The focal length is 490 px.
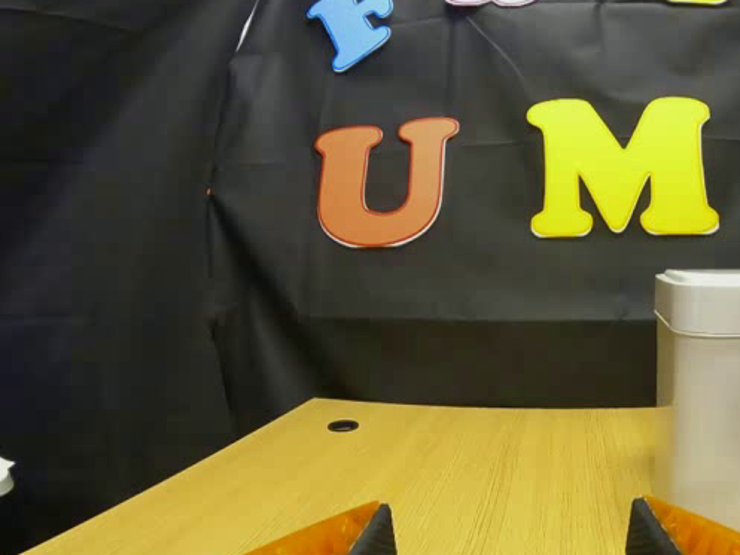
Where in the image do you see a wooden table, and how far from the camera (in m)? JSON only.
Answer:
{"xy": [478, 481], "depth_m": 0.503}

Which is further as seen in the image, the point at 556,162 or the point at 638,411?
the point at 556,162

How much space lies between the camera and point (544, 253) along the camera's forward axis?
0.761 meters

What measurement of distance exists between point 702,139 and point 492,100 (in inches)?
15.66

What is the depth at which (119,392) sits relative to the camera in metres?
0.784

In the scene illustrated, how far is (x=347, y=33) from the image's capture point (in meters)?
0.944

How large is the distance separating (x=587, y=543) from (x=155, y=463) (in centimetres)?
80.2

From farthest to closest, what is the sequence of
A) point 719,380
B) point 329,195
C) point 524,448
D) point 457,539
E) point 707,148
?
1. point 329,195
2. point 707,148
3. point 524,448
4. point 457,539
5. point 719,380

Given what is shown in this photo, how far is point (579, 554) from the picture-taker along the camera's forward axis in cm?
32.8

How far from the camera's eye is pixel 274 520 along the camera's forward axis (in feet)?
1.456

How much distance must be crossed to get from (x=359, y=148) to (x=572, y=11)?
53.6cm

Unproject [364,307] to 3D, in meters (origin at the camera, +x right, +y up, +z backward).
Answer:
(-0.012, -0.061, -0.873)

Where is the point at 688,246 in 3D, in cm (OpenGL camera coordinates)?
(52.5, 7.0, -66.6)

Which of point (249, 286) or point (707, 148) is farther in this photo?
point (249, 286)

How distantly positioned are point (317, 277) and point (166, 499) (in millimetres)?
542

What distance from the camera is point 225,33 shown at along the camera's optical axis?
0.991 metres

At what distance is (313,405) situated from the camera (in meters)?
0.836

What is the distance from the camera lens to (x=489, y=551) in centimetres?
36.1
